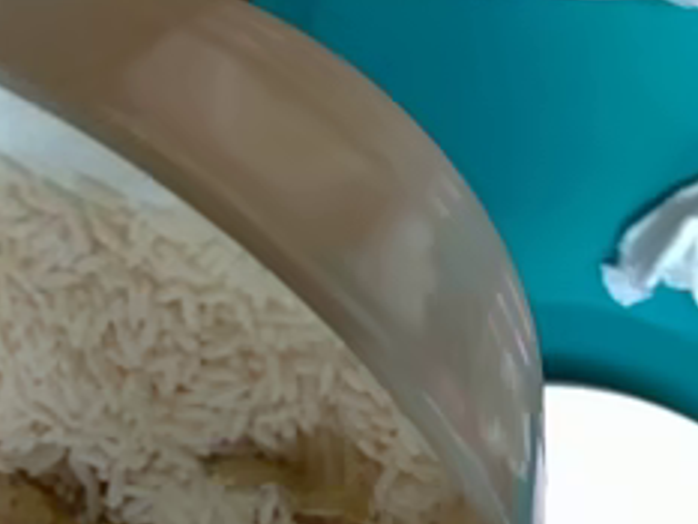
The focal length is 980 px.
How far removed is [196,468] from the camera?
13.3 cm

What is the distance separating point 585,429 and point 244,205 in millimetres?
234

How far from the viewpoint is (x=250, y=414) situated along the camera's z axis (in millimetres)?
128

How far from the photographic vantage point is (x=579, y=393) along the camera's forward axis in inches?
10.70

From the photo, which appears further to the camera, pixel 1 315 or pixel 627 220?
pixel 627 220

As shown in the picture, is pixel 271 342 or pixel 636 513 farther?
pixel 636 513

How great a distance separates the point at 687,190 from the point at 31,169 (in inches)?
7.46

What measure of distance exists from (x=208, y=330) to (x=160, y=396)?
12 mm

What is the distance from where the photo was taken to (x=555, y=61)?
0.858 ft

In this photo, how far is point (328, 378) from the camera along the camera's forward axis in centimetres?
12.3

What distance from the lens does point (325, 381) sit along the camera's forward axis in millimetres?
123

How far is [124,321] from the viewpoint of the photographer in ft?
0.41

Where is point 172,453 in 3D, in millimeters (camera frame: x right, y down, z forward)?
(-22, 25, 133)

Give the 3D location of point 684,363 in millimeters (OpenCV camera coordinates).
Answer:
(102, 31, 285)

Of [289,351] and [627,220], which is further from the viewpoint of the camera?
[627,220]

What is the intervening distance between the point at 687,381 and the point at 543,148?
8.6 cm

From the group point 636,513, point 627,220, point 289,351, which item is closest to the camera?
point 289,351

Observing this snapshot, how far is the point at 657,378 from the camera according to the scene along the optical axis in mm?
288

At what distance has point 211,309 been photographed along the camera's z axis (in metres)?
0.12

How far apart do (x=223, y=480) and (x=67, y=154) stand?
1.79 inches

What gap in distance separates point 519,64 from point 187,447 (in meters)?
0.17

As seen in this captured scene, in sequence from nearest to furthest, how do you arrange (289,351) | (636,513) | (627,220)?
(289,351)
(627,220)
(636,513)

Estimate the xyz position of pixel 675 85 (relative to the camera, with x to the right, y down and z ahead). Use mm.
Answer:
(90, -49, 258)
